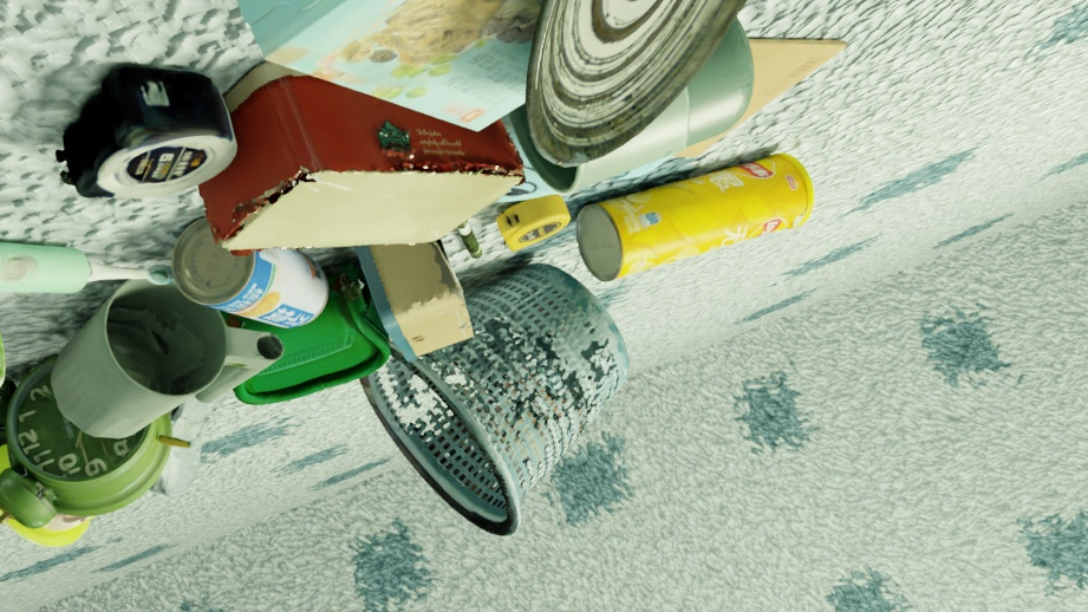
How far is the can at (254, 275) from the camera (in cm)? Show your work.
Endpoints: (172, 252), (327, 303)
True size ≈ 10.3 cm
Size in pixels = √((327 - 172)² + (303 - 252)²) = 163 px
Focal length ≈ 1080 px
Depth = focal length × true size / size in pixels = 1080 × 10.3 / 163 = 68.2 cm
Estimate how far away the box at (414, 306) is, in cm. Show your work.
Endpoints: (387, 245), (426, 354)
True size ≈ 8.3 cm
Size in pixels = √((426 - 387)² + (354 - 245)²) = 116 px
Depth = focal length × true size / size in pixels = 1080 × 8.3 / 116 = 77.3 cm
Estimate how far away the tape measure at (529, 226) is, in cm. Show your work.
Endpoints: (500, 234), (567, 206)
True size ≈ 5.6 cm
Size in pixels = √((567 - 500)² + (234 - 206)²) = 73 px
Depth = focal length × true size / size in pixels = 1080 × 5.6 / 73 = 82.8 cm
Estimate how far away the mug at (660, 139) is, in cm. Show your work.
Endpoints: (503, 198), (751, 98)
True size ≈ 14.1 cm
Size in pixels = √((751 - 503)² + (198 - 98)²) = 267 px
Depth = focal length × true size / size in pixels = 1080 × 14.1 / 267 = 57.0 cm
